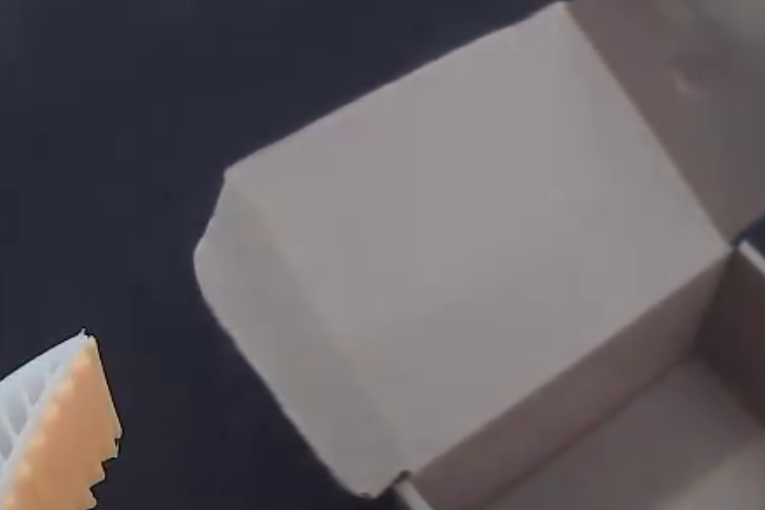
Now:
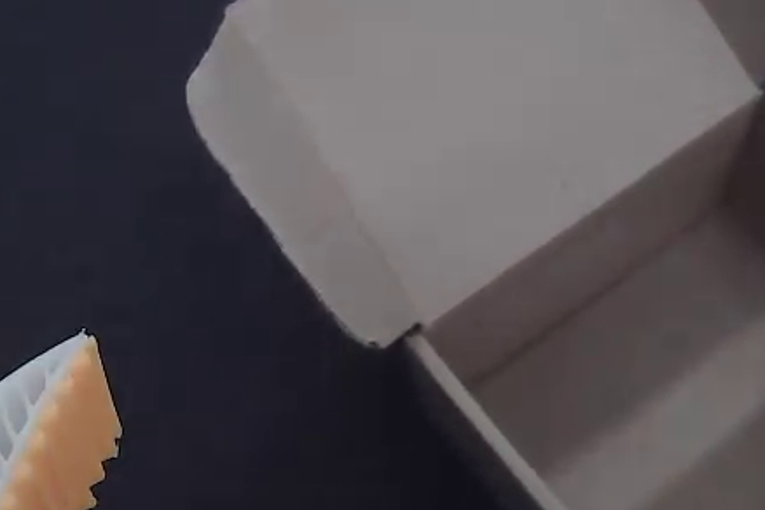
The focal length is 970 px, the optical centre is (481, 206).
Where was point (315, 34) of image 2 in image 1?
[310, 198]
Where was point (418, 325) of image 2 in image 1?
[405, 473]
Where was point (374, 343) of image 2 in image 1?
[365, 493]
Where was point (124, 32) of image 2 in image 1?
[124, 174]
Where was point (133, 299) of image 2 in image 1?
[134, 433]
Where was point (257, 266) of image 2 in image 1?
[253, 407]
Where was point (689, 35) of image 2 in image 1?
[662, 197]
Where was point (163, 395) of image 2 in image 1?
out of view
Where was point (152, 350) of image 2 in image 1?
[153, 481]
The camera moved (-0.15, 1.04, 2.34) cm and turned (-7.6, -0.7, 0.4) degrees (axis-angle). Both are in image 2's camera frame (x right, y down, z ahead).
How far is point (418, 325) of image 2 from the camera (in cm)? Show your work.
Match in image 1: (405, 473)
Lens distortion: too large to triangulate
Depth ~ 31.7 cm
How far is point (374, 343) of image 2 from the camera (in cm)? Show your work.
Match in image 1: (365, 493)
Lens distortion: too large to triangulate
Depth ~ 24.6 cm
